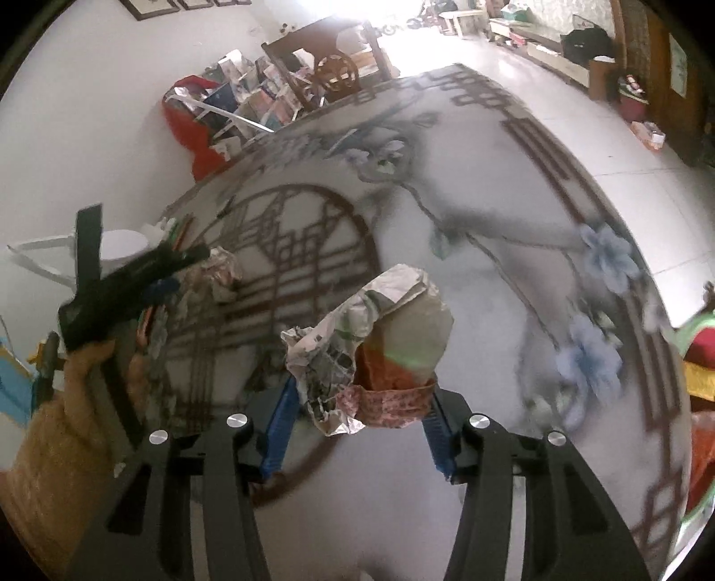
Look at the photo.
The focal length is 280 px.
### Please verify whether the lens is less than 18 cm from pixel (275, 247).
No.

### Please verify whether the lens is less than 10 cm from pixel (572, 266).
No.

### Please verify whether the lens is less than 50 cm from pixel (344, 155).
Yes.

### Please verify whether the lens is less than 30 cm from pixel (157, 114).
No.

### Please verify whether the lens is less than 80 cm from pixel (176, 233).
Yes.

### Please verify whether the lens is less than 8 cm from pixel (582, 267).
No.

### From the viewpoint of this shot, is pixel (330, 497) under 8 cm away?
No.

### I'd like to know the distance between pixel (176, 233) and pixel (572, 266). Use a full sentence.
Measured point to point, pixel (176, 233) and pixel (572, 266) are 61.7 cm apart.

